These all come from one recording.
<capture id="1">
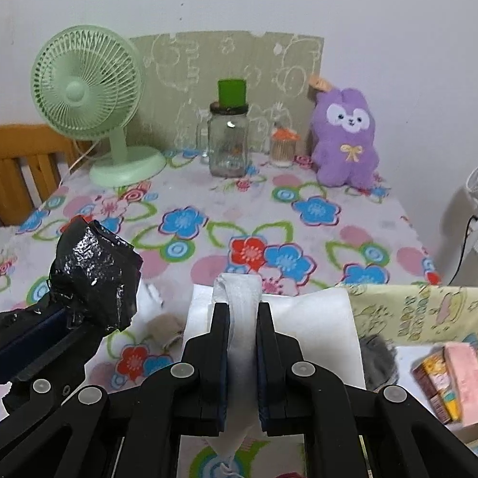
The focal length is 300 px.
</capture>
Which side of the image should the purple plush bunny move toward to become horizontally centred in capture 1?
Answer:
Left
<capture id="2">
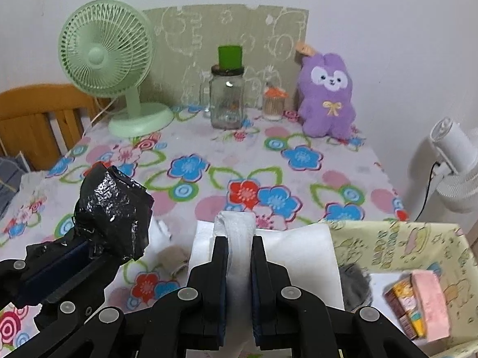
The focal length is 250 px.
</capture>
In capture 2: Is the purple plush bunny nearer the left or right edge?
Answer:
Right
